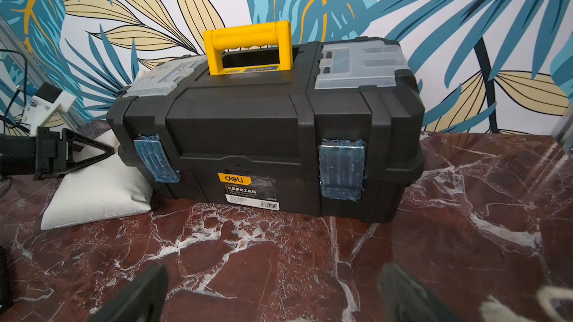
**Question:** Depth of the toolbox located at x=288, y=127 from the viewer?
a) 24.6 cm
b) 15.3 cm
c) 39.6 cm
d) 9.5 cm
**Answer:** a

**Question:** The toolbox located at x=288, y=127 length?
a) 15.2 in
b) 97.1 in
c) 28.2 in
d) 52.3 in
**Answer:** a

